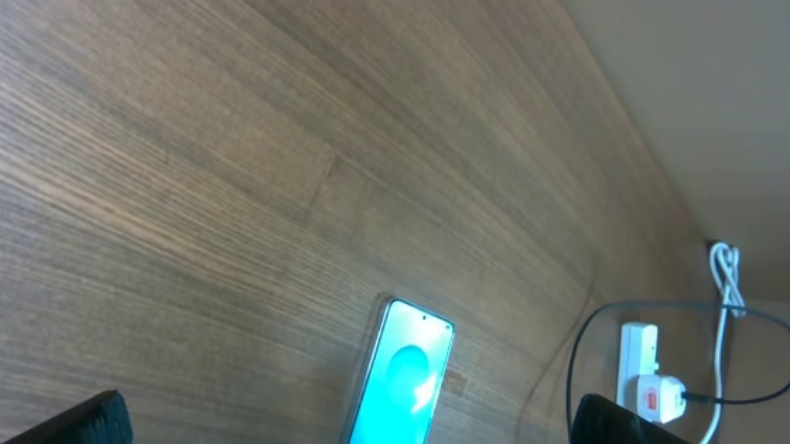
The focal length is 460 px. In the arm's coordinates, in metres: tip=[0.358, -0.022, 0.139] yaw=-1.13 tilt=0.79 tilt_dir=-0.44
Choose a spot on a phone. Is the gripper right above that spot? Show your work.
Phone: pixel (390, 420)
Spot straight below the gripper: (154, 325)
Offset right in the picture ≈ 0.149 m
Offset up in the picture ≈ -0.075 m
Picture right, in the arm's axes = (cos(yaw), sin(yaw)) = (cos(-1.13), sin(-1.13)) = (0.427, -0.904)
Picture up, in the arm's axes = (-sin(yaw), cos(yaw)) = (0.904, 0.427)
Move = offset right × picture right + offset up × picture up = 0.149 × (0.427, -0.904) + (-0.075) × (0.904, 0.427) = (-0.004, -0.167) m
Target = tip + move = (0.358, -0.022) + (-0.004, -0.167) = (0.354, -0.189) m
Distance to move = √((-0.004)² + (-0.167)²) = 0.167 m
Lined up (within 0.02 m)? 0.167 ≥ 0.02, so no
